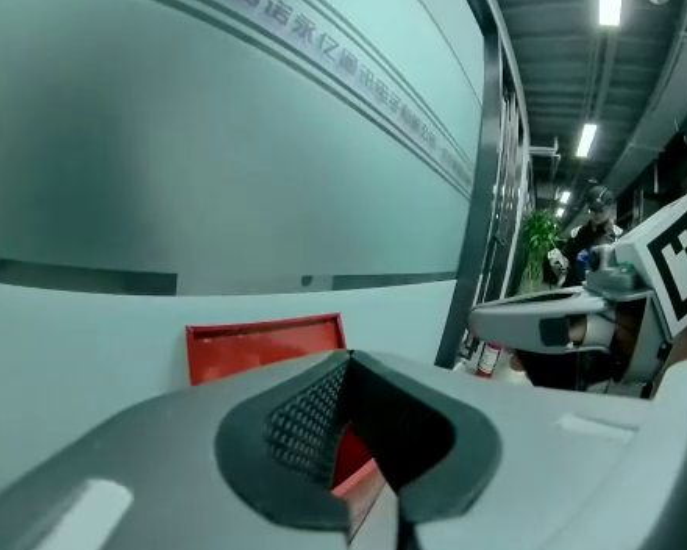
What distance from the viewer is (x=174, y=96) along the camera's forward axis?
23.2 cm

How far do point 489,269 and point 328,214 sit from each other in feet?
6.346

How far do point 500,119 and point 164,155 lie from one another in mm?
1677

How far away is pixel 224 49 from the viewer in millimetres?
243

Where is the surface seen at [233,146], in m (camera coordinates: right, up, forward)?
(-0.181, 0.202, 0.322)

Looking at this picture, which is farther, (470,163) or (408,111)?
(470,163)

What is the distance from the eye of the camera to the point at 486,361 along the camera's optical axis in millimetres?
1720

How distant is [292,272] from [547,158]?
19.123ft

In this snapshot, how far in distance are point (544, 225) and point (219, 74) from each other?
153.40 inches

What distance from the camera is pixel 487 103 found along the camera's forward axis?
107.5 cm

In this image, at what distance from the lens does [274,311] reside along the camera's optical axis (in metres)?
0.487

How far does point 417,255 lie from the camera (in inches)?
34.63

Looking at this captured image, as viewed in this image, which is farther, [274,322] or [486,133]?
[486,133]

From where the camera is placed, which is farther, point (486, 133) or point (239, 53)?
point (486, 133)

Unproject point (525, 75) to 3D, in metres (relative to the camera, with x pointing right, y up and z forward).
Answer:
(2.453, 2.516, 1.921)

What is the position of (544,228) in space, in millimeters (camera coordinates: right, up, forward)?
(2831, 539, 2667)

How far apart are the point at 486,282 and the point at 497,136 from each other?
1273 mm

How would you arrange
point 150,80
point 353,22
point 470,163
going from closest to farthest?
point 150,80 → point 353,22 → point 470,163

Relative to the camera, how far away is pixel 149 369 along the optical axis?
0.333 meters

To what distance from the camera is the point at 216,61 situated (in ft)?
0.806

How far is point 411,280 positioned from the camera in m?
0.900

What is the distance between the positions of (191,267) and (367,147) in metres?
0.477

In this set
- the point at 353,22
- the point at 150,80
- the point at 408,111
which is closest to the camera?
the point at 150,80
